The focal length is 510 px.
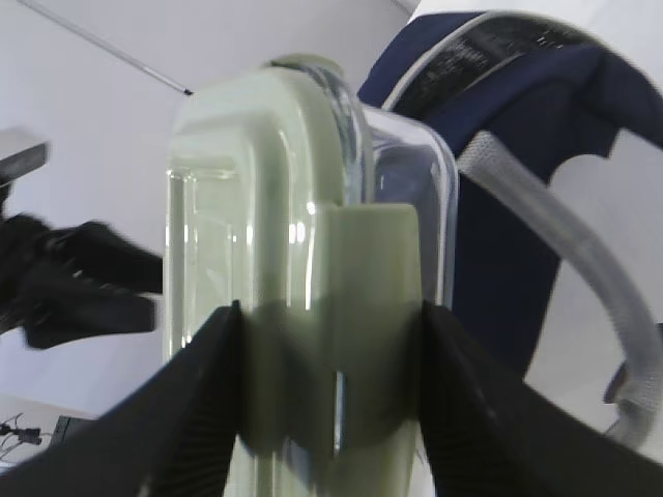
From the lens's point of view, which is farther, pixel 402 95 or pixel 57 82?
pixel 57 82

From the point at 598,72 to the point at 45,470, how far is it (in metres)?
0.27

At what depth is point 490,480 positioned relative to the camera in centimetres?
6.8

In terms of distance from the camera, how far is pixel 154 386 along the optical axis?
0.08 m

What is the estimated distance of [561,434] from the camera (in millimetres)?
68

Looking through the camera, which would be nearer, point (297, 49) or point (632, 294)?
point (632, 294)

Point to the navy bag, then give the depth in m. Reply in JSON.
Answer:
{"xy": [518, 207], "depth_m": 0.214}

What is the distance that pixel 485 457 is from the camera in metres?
0.07

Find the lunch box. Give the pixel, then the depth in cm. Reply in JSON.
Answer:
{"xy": [301, 260], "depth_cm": 9.7}

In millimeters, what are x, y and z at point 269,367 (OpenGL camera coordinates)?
(-13, -28, -103)

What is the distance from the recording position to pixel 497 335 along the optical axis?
0.766ft

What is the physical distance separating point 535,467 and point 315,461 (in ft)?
0.17

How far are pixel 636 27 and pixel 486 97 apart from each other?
301mm

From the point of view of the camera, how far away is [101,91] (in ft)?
3.43

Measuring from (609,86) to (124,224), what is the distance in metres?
1.09

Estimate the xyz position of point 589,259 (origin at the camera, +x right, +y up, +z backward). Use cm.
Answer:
(10.5, -1.2, -21.1)

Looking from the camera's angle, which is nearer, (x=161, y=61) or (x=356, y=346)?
(x=356, y=346)

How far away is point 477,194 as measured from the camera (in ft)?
0.70

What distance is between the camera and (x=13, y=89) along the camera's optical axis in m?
1.00
